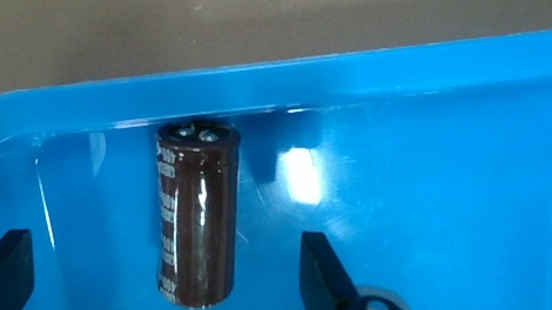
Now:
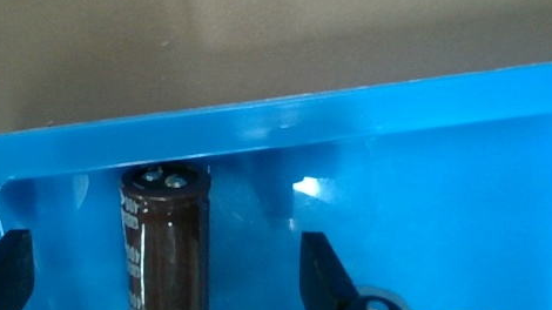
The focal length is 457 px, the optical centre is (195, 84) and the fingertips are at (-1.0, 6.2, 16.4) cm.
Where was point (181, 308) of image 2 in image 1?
[211, 252]
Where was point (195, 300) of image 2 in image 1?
[223, 245]
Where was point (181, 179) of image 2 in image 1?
[213, 134]
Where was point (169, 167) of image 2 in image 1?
[200, 124]
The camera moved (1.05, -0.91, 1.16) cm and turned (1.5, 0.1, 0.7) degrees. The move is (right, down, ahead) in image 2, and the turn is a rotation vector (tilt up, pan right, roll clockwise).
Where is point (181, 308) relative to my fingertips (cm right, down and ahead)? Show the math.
Same point in image 1: (211, 252)
Lens distortion: small
Corrected for the turn = (211, 252) rotated by (-1.5, -0.1, -0.7) degrees = (213, 265)
Disparity in y = 265 - 308 = -43 px
Pixels from centre = 265 - 84 = 181 px
Depth = (focal length · move down - pixels from centre · move ahead) / disparity = (457 · (-0.91) - 181 · 1.16) / (-43) = (-415.87 - 209.96) / (-43) = -625.83 / (-43) = 14.6 cm
Right of the camera = (x - centre x) · depth / focal length = (181 - 195) · 14.6 / 457 = -0.4 cm
Down from the camera = (y - centre y) · depth / focal length = (308 - 84) · 14.6 / 457 = 7.2 cm
Offset = (right, down, depth) - fingertips = (-0.4, 7.2, 14.6) - (-1.0, 6.2, 16.4) = (0.6, 1.0, -1.8) cm
Between the fingers? yes
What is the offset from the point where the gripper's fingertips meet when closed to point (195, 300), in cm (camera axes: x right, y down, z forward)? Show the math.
Same point in image 1: (223, 245)
Lens distortion: small
Corrected for the turn = (223, 245) rotated by (-1.5, -0.1, -0.7) degrees = (225, 258)
Disparity in y = 258 - 300 = -42 px
Pixels from centre = 258 - 84 = 174 px
Depth = (focal length · move down - pixels from centre · move ahead) / disparity = (457 · (-0.91) - 174 · 1.16) / (-42) = (-415.87 - 201.84) / (-42) = -617.71 / (-42) = 14.7 cm
Right of the camera = (x - centre x) · depth / focal length = (195 - 195) · 14.7 / 457 = 0.0 cm
Down from the camera = (y - centre y) · depth / focal length = (300 - 84) · 14.7 / 457 = 6.9 cm
Offset = (right, down, depth) - fingertips = (0.0, 6.9, 14.7) - (-1.0, 6.2, 16.4) = (1.0, 0.7, -1.7) cm
Between the fingers? yes
